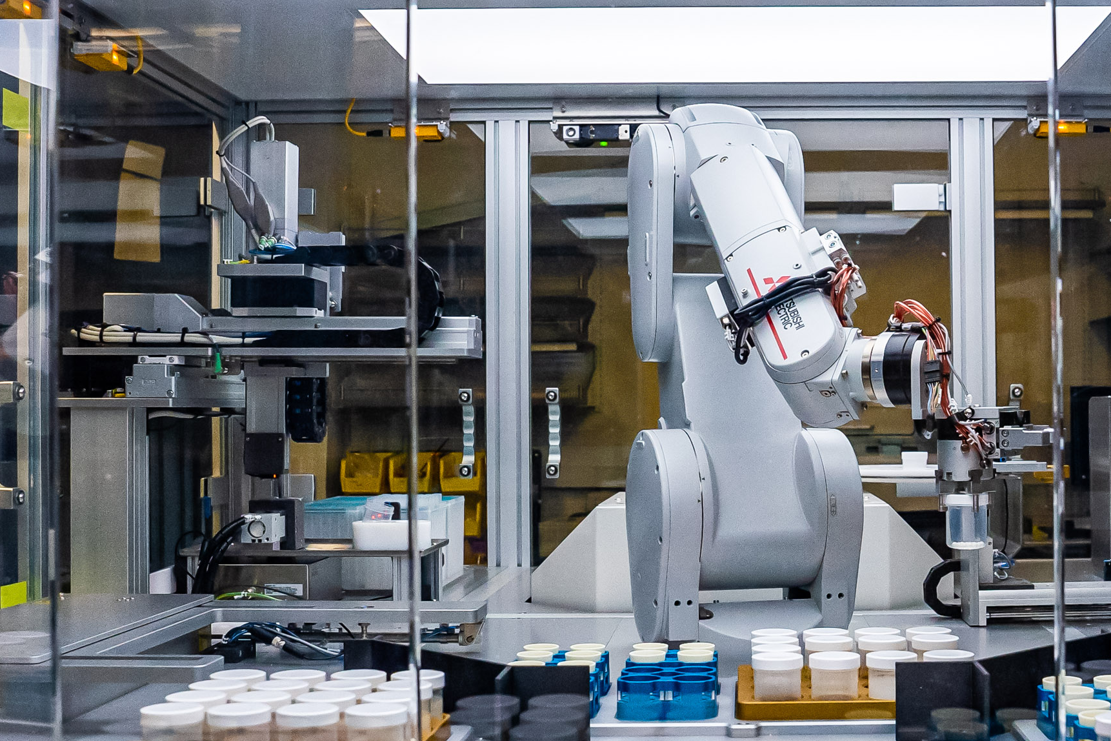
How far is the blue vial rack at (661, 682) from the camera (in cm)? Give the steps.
Edges: (616, 684), (719, 684)
Real size ≈ 18.8 cm
Size in the image = 719 - 616 = 103 px
Focal length ≈ 1190 px
Distance from the camera = focal length × real size / size in the image = 1190 × 18.8 / 103 = 217.2 cm
